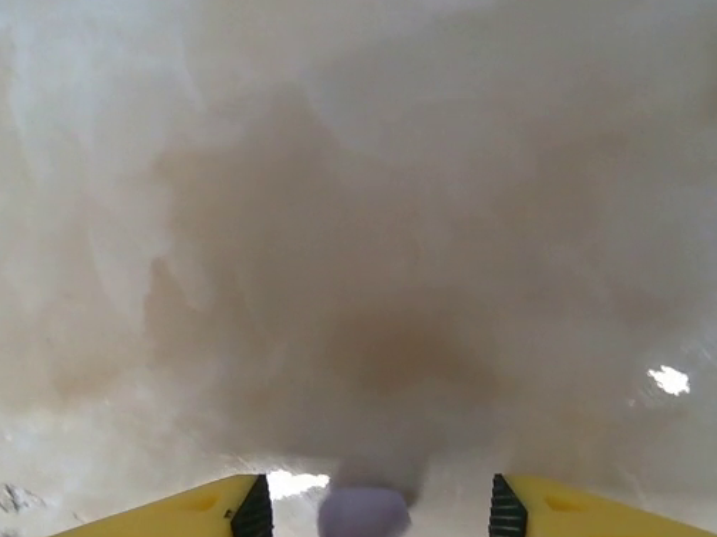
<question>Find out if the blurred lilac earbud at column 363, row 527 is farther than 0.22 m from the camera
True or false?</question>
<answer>false</answer>
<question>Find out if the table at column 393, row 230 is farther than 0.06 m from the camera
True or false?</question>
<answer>true</answer>
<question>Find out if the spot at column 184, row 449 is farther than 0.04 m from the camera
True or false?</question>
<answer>true</answer>
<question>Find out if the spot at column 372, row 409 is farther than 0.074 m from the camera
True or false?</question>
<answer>true</answer>
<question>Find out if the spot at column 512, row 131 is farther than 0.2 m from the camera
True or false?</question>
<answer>false</answer>
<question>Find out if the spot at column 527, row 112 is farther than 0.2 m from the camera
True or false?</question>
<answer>false</answer>
